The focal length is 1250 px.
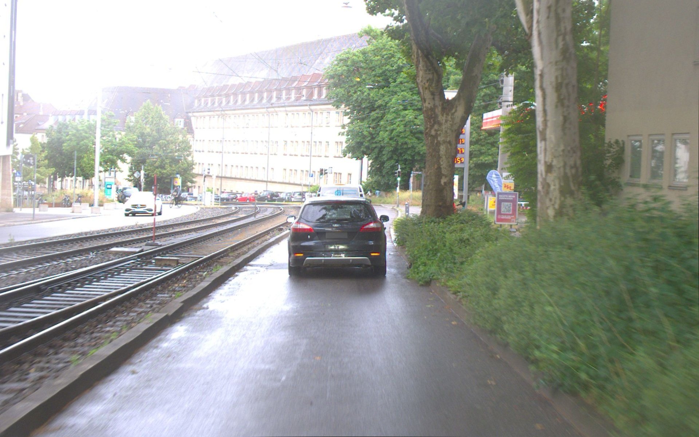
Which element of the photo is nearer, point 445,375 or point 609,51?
point 445,375

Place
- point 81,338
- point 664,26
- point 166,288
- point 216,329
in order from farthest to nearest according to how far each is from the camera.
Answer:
point 664,26
point 166,288
point 216,329
point 81,338

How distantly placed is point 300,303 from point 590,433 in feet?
32.0

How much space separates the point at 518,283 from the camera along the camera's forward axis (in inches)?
440

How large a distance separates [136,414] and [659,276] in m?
3.75

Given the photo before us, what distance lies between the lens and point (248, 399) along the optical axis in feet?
30.6

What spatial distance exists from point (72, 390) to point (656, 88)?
24.0 m

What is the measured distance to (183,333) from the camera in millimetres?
13671

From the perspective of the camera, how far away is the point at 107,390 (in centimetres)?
965

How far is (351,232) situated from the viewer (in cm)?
2185

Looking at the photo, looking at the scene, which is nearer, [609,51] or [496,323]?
[496,323]

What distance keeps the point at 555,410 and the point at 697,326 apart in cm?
161

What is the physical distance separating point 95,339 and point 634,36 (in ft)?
73.5

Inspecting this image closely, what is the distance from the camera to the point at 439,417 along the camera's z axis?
8.73 m

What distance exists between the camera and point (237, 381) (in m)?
10.3

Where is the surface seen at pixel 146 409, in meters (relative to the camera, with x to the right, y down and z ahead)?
(-1.44, 1.39, 8.94)

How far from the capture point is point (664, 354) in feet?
22.7

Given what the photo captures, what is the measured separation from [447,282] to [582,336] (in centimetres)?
1172

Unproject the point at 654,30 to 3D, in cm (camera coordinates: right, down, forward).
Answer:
(762, -451, 3094)

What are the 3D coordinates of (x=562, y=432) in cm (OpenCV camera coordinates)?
(140, 142, 814)

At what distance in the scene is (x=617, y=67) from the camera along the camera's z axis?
3868cm

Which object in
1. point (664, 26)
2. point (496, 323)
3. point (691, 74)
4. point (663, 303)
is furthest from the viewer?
point (664, 26)

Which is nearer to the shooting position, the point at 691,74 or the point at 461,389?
the point at 461,389
